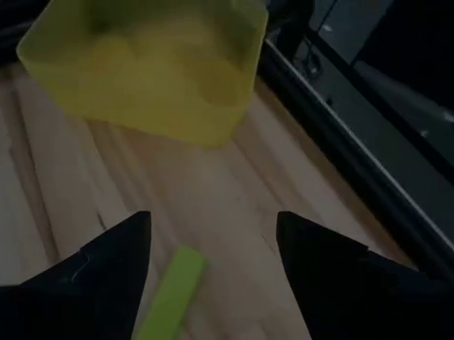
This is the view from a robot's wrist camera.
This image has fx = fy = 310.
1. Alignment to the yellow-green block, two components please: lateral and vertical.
0.7 inches left, 3.7 inches down.
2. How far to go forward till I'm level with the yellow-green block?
3.1 inches.
